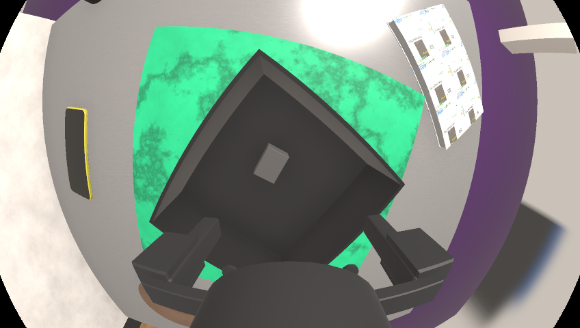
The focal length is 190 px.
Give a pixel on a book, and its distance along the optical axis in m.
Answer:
(440, 70), 0.193 m

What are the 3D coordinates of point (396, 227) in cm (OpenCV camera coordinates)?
(17.6, 10.6, 27.4)

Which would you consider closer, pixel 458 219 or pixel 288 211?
pixel 288 211

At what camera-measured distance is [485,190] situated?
1348 millimetres

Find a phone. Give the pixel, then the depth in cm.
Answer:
[77,151], 18.0 cm

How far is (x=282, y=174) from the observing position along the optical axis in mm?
226

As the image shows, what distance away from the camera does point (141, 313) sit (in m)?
0.307

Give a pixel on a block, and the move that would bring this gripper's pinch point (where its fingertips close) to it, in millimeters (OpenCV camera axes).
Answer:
(271, 163), offset (-21, -41, 81)

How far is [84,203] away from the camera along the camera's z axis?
212mm

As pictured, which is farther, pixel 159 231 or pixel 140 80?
pixel 159 231

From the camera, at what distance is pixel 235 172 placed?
220 mm

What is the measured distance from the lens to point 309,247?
0.718ft

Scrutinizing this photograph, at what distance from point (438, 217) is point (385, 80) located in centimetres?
27.4

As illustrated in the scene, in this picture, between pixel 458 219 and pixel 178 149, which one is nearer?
pixel 178 149

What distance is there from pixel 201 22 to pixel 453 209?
52.2cm

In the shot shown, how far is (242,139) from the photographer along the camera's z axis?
21.0 cm

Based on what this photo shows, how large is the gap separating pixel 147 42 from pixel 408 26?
34.1 centimetres

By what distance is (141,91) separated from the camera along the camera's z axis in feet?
0.599

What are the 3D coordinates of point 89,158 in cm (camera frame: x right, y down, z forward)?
(-32.8, -1.0, 19.5)

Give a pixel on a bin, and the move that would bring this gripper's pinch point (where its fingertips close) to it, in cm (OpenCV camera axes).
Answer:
(304,191), offset (1.6, -0.7, 11.7)

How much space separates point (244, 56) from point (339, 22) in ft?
0.402
